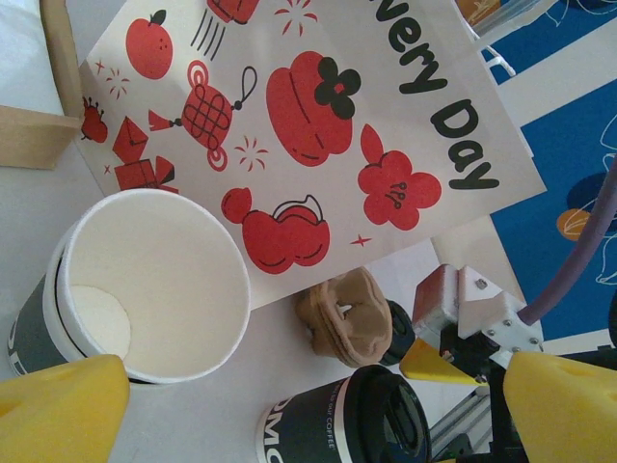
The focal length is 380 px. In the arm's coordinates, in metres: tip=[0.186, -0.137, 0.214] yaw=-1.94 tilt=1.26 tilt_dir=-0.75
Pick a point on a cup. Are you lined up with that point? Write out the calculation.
Cup: pixel (145, 285)
Where the gripper would land if lowered vertically: (29, 448)
Gap right in the image: about 0.012 m
Gap up in the image: about 0.083 m
Image right, in the arm's axes = (cos(yaw), sin(yaw)) = (cos(-1.94), sin(-1.94)) = (-0.361, -0.933)
Image up, in the arm's axes = (-sin(yaw), cos(yaw)) = (0.933, -0.361)
Move = gap right * image right + gap up * image up = 0.012 * (-0.361, -0.933) + 0.083 * (0.933, -0.361) = (0.073, -0.041) m
Goal = tip + move = (0.186, -0.137) + (0.073, -0.041) = (0.259, -0.178) m
Length of the move = sqrt(0.073^2 + (-0.041)^2) = 0.084 m
Lined up (within 0.02 m)? 0.084 >= 0.02, so no
